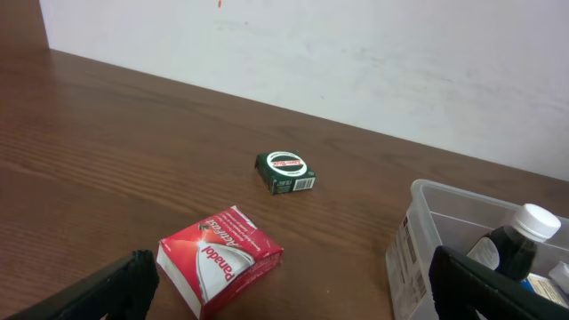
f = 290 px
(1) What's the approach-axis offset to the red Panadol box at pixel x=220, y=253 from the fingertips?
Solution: Around 4.4 inches.
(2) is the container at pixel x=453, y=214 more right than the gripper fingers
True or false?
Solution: True.
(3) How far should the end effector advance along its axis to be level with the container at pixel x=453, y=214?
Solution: Around 6.6 inches.
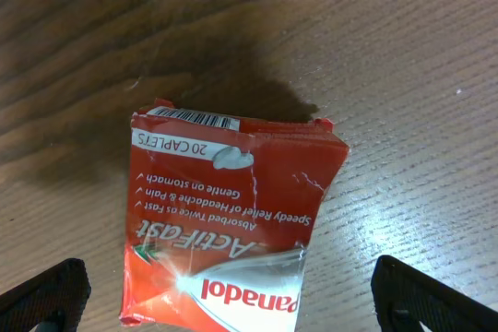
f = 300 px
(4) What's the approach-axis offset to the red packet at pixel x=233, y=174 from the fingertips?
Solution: Around 0.5 inches.
